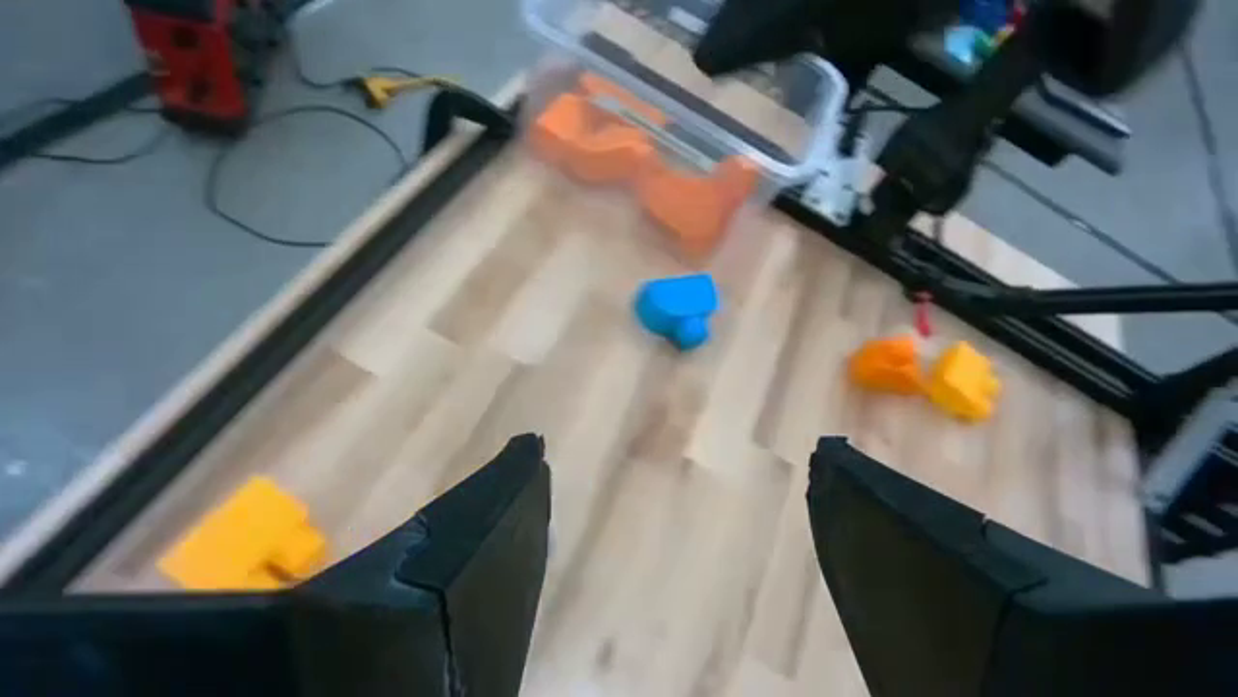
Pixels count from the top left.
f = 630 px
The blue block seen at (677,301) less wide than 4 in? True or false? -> True
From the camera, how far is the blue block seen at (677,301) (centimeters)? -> About 52.0 cm from the camera.
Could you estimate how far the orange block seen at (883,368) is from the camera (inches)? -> The camera is 22.0 in from the orange block seen at (883,368).
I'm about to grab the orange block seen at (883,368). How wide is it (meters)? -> Probably around 0.058 m.
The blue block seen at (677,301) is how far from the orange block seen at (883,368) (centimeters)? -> Around 20.0 cm.
